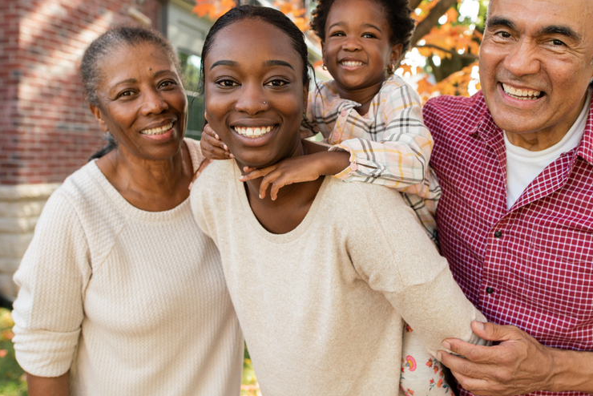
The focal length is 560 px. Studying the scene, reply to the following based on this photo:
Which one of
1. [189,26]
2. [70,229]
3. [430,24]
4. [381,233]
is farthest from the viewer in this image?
[189,26]

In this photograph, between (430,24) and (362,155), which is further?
(430,24)

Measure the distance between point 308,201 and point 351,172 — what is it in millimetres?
152

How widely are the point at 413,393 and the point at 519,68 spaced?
1027 millimetres

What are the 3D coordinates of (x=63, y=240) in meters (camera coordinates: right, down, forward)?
(-0.71, 0.13, 1.77)

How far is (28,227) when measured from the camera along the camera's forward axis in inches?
262

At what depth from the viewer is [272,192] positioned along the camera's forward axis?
1568 millimetres

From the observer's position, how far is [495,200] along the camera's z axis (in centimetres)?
174

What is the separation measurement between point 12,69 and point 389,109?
560cm

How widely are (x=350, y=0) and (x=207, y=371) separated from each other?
1624 mm

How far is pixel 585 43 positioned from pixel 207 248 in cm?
139

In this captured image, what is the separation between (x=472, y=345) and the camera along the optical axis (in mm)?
1560

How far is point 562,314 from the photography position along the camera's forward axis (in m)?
1.63

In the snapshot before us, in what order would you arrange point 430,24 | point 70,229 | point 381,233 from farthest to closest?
point 430,24, point 70,229, point 381,233

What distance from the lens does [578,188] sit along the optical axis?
62.0 inches

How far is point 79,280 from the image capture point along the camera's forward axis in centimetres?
181

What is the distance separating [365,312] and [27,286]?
1024 mm

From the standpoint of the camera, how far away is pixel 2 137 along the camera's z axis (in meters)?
6.49

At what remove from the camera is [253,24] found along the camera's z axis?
5.18 ft

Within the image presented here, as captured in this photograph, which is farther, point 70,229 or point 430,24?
point 430,24

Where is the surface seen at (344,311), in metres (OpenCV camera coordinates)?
(0.14, 0.32, 1.61)

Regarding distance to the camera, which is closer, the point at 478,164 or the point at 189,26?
the point at 478,164

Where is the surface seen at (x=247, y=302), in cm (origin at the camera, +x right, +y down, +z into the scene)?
(-15, 33, 179)
